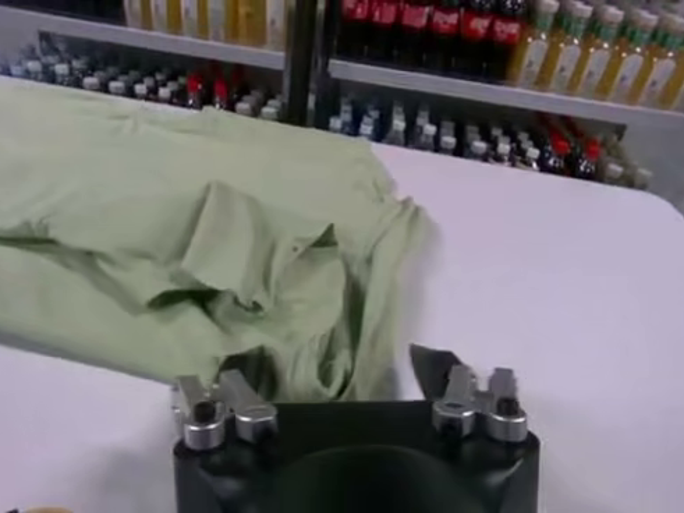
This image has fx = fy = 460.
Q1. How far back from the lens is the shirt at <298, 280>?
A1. 27.0 centimetres

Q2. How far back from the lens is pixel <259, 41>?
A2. 115.1 centimetres

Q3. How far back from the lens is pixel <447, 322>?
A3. 27.2 centimetres

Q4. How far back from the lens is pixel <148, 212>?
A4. 28.9 centimetres

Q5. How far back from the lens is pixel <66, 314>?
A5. 23.1 centimetres

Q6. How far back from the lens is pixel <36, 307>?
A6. 23.1 centimetres

